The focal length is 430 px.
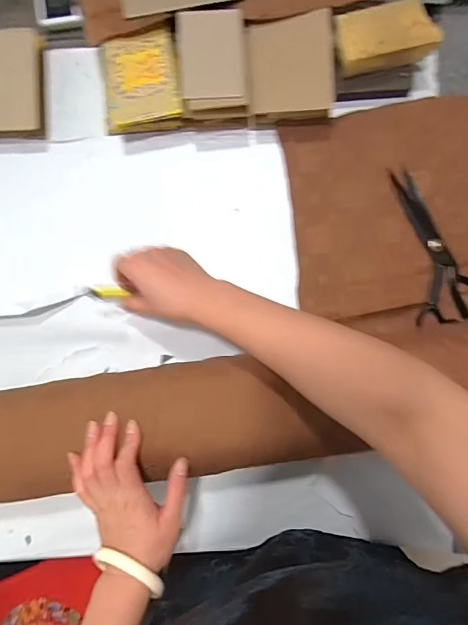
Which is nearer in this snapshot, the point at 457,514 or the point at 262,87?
the point at 457,514

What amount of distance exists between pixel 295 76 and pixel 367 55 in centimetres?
8.9

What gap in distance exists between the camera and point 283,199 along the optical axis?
0.590 meters

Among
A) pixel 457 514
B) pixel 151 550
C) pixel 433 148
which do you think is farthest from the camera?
pixel 433 148

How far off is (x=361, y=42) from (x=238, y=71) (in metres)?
0.153

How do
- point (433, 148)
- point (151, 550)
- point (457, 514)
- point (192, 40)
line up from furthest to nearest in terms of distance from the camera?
point (433, 148) > point (192, 40) > point (151, 550) > point (457, 514)

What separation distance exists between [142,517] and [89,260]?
0.340 meters

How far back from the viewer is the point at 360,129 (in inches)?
22.89

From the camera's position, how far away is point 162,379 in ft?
1.658

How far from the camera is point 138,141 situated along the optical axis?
0.593 meters

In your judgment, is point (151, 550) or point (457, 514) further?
point (151, 550)

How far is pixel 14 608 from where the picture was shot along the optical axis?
3.050 ft

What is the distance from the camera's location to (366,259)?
587 mm

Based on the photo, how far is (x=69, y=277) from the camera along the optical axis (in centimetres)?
59.9

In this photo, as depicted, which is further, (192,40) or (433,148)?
(433,148)

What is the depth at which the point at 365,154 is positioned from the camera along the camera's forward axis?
58.2 cm

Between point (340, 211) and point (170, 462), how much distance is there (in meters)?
0.386

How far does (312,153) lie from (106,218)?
29.7 cm

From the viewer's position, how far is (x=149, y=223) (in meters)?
0.596

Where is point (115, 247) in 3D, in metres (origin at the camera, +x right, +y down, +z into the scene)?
(-0.165, -0.091, 0.599)

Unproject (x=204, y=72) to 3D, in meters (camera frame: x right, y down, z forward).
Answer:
(-0.036, -0.292, 0.521)

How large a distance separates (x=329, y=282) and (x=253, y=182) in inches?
6.82

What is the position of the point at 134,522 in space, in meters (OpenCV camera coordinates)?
(-0.101, 0.213, 0.438)
